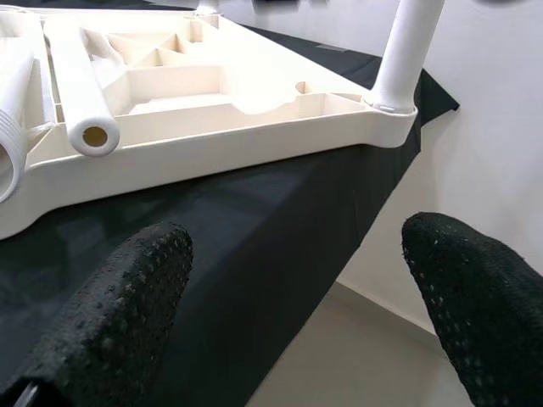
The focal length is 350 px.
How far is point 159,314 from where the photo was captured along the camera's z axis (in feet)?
0.25

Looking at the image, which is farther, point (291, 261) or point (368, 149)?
point (368, 149)

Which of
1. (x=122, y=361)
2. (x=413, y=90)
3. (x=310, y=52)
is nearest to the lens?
(x=122, y=361)

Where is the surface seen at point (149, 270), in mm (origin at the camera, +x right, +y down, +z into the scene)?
(-26, 14, 72)

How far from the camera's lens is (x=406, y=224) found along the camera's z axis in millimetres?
99

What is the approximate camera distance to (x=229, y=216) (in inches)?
8.42

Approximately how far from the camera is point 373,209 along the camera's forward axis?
365mm

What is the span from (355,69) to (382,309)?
0.61 m

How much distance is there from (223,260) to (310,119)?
0.12 meters

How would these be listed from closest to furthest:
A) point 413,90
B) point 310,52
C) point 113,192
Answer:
point 113,192
point 413,90
point 310,52

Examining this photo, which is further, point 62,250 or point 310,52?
point 310,52

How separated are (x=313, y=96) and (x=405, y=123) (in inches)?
3.21

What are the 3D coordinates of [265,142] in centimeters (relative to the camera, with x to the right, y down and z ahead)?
(-0.7, -4.1, 24.3)

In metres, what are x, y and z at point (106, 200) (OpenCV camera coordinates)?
(-0.101, 0.000, 0.207)

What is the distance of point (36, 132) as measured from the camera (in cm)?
17.9

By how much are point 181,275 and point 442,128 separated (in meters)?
0.65

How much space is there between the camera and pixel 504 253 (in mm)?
71

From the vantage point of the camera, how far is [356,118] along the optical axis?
0.28 metres

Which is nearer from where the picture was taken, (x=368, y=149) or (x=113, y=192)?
(x=113, y=192)

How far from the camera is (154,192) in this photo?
0.22 meters

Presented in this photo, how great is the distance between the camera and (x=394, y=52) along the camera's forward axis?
266 mm

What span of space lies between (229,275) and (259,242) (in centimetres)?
3.0

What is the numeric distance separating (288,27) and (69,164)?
0.64 meters
